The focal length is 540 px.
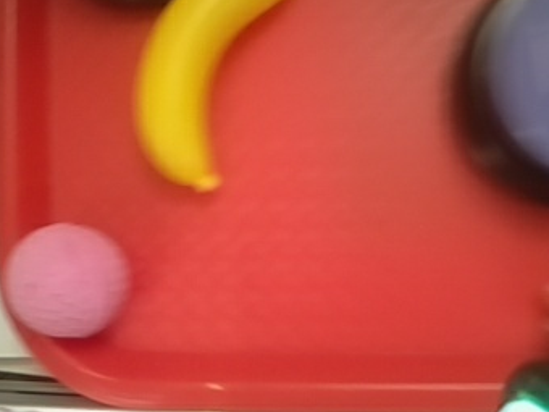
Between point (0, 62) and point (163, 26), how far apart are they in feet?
0.235

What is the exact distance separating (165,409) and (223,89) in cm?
12.7

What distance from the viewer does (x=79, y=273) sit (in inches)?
7.29

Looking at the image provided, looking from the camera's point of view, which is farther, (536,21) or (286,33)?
(286,33)

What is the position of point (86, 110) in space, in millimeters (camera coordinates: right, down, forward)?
(-78, -40, 225)

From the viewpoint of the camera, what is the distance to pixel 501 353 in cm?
19.3

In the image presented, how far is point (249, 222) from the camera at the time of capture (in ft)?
0.695

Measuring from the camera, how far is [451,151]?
0.670ft

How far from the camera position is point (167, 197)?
21.8 centimetres

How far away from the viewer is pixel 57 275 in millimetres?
184

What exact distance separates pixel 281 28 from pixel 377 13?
0.038 meters

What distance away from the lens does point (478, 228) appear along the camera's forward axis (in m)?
0.200

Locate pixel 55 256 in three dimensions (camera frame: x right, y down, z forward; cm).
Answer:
(-7.6, 1.7, 18.6)

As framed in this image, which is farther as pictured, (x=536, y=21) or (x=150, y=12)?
(x=150, y=12)

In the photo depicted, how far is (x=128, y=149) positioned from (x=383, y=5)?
0.383 ft

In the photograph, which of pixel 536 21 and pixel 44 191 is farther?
pixel 44 191

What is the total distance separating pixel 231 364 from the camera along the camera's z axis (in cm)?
20.2

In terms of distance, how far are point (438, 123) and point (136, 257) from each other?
13.1cm

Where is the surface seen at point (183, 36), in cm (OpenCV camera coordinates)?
(-3.3, -6.1, 19.7)

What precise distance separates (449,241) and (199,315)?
0.334ft

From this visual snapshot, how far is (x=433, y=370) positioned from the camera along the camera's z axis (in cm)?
19.0
